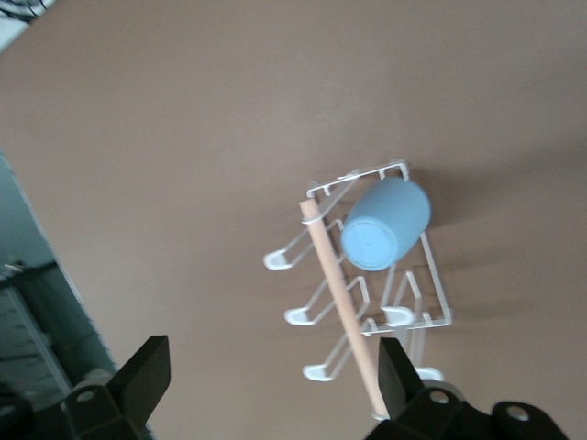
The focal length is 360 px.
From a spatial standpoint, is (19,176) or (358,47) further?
(19,176)

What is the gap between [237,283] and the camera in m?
0.602

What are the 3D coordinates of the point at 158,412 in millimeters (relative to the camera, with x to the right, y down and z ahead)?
(-318, 433, 811)

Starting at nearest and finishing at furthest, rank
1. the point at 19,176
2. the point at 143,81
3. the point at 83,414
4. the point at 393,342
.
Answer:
1. the point at 83,414
2. the point at 393,342
3. the point at 143,81
4. the point at 19,176

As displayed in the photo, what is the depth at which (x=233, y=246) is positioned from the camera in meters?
0.578

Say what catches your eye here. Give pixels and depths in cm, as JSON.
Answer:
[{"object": "cup", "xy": [385, 223], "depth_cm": 30.5}, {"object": "rack", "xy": [439, 291], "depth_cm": 47.4}]

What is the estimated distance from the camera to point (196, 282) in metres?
0.635

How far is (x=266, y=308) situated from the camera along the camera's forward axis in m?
0.596

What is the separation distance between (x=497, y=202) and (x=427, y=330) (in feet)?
0.665

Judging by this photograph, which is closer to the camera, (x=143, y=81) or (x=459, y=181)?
(x=459, y=181)

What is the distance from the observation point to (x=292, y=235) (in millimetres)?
533

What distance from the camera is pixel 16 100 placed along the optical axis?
65.1cm

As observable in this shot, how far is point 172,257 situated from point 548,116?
1.905 feet

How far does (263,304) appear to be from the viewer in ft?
1.952

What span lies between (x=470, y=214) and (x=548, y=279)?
11.9 centimetres

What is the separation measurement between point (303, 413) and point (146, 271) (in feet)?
1.291

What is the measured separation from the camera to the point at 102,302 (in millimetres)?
753

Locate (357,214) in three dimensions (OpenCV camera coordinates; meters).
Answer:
(0.055, -0.008, 0.324)
